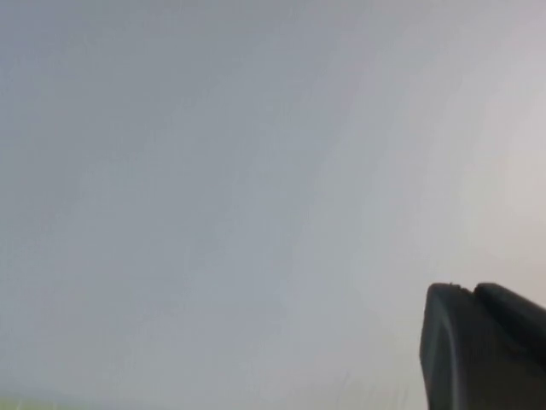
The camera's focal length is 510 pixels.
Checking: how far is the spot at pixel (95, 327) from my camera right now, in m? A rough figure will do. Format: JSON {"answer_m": 0.76}
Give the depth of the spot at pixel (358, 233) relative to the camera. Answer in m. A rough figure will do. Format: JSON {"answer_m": 0.78}
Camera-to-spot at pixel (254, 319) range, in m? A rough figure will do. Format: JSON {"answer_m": 0.80}
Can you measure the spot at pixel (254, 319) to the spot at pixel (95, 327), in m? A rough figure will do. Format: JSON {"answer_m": 0.23}
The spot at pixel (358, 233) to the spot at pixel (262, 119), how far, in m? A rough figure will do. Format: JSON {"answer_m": 0.23}
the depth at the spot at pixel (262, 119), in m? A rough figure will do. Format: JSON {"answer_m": 0.70}
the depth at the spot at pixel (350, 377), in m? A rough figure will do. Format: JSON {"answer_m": 0.85}
